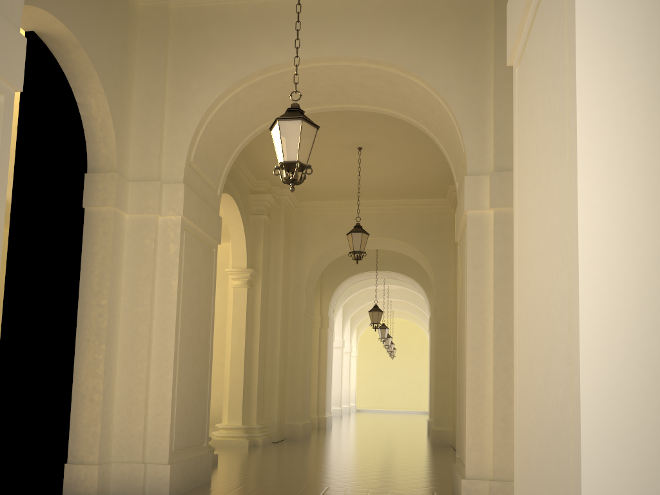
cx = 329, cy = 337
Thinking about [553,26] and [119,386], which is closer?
[553,26]

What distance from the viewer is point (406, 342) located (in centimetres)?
4171

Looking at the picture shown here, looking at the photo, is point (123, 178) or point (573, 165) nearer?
point (573, 165)

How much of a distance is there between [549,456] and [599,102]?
59.9 inches

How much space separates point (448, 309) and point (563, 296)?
1288 cm

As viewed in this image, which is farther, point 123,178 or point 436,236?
point 436,236

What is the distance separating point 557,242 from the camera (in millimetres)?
2510

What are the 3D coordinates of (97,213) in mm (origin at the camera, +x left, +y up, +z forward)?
(2895, 1539, 7013)

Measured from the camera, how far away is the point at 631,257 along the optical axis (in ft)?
7.07

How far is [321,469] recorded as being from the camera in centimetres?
987

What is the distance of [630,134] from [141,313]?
6.09 metres

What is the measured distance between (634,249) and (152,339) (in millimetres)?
6090

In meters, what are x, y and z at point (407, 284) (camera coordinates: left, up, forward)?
(-3.42, 2.36, 25.10)

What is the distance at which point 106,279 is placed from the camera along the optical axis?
6914mm

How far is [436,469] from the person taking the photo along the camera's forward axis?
33.7 ft

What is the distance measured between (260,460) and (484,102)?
7.32 meters

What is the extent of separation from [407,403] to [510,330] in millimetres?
35336

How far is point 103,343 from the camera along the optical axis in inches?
269

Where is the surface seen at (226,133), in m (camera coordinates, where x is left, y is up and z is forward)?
(1.49, 2.93, 8.10)

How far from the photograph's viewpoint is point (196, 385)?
25.9 ft

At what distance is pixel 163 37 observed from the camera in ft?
24.5

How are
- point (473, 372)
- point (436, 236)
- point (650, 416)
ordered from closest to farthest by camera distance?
point (650, 416), point (473, 372), point (436, 236)

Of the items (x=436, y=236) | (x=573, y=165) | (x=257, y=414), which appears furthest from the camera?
(x=436, y=236)
